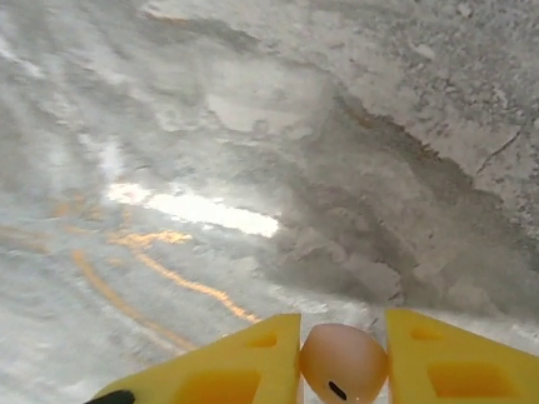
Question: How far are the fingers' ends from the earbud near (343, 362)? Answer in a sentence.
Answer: The gap from the gripper tips to the earbud near (343, 362) is around 10 mm.

